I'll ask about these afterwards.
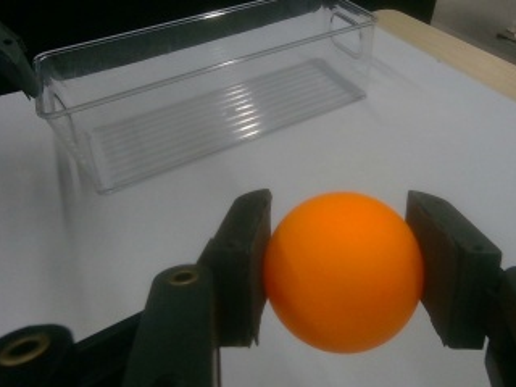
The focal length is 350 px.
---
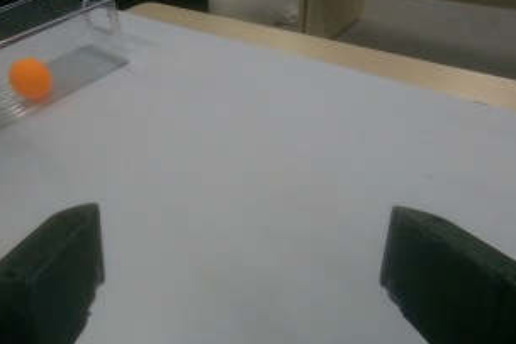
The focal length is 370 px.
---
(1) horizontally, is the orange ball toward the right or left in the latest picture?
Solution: Left
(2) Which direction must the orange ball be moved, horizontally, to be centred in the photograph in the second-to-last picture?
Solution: Left
